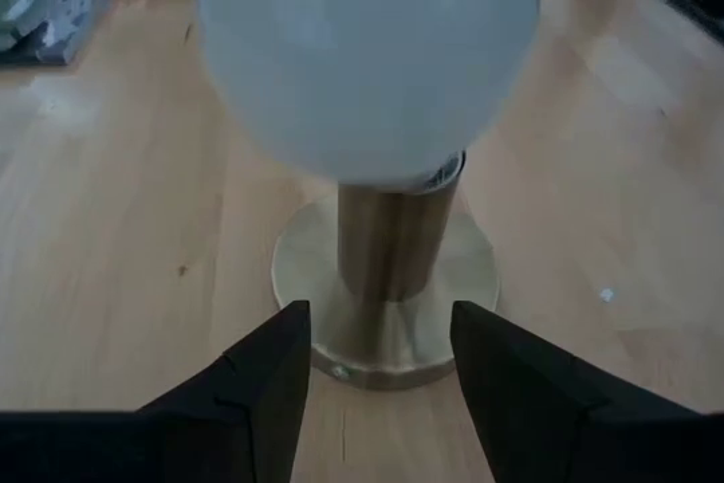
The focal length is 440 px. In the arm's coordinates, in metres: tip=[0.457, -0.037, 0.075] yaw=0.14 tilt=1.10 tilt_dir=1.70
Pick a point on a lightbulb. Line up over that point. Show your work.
Lightbulb: pixel (364, 81)
Where the gripper would land: (369, 424)
Error right in the picture ≈ -0.006 m
Error up in the picture ≈ 0.012 m
Picture right, in the arm's axes = (cos(yaw), sin(yaw)) = (cos(0.14), sin(0.14)) = (0.990, 0.140)
Picture up, in the arm's axes = (-sin(yaw), cos(yaw)) = (-0.140, 0.990)
Move = error right * picture right + error up * picture up = -0.006 * (0.990, 0.140) + 0.012 * (-0.140, 0.990) = (-0.008, 0.011) m
Target = tip + move = (0.457, -0.037) + (-0.008, 0.011) = (0.449, -0.026) m
Length of the move = sqrt((-0.008)^2 + 0.011^2) = 0.014 m
Lined up already (within 0.02 m)? 0.014 < 0.02, so yes
